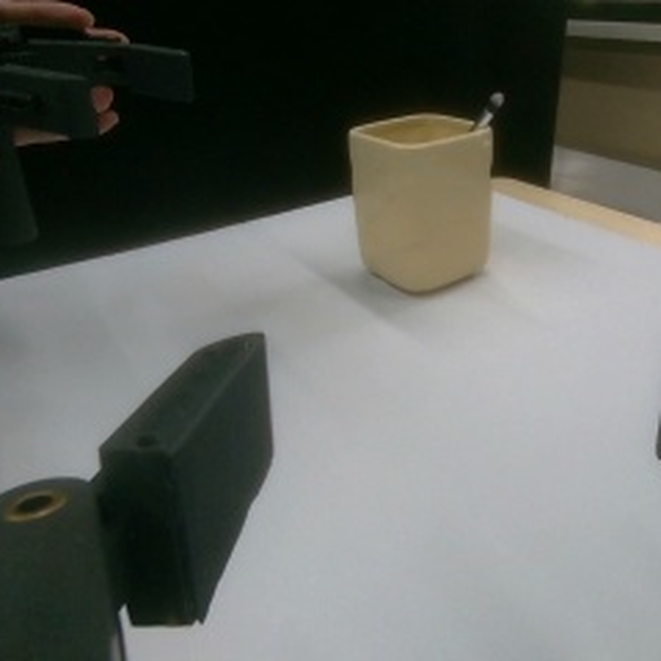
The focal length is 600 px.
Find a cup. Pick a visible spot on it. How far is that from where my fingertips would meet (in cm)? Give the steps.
Where the fingertips would meet: at (459, 365), depth ≈ 11.2 cm
Cup: at (422, 202), depth ≈ 40.5 cm
Forward = object depth - fingertip depth = 40.5 - 11.2 = 29.3 cm
Right of the fingertips ≈ -0.2 cm
Down from the fingertips ≈ -9.3 cm
Total distance = √(forward² + right² + down²) = √(29.3² + (-0.2)² + (-9.3)²) = 30.7 cm
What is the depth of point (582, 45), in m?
1.911
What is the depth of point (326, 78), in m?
1.078
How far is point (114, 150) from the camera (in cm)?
95.6
